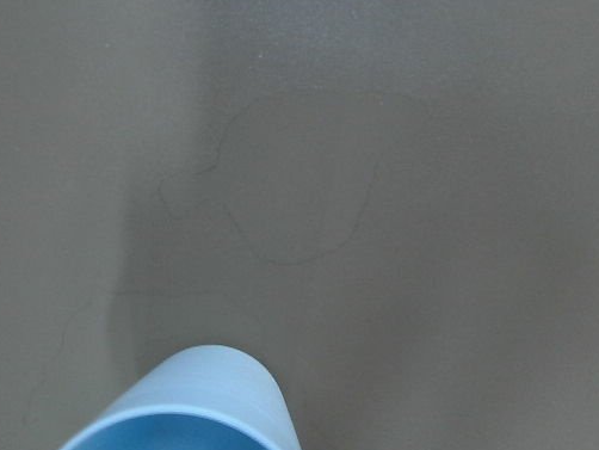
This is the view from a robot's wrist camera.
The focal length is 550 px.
Distance of the surface at 30,383 from camera < 20 in? (yes/no)
Answer: Yes
What's the depth of the surface at 47,344 in this frame? Report lengths in inches.
Answer: 8.5 in
How far does the surface at 36,36 lie from the point of view of this shot? Report lengths in inches.
Answer: 8.0 in
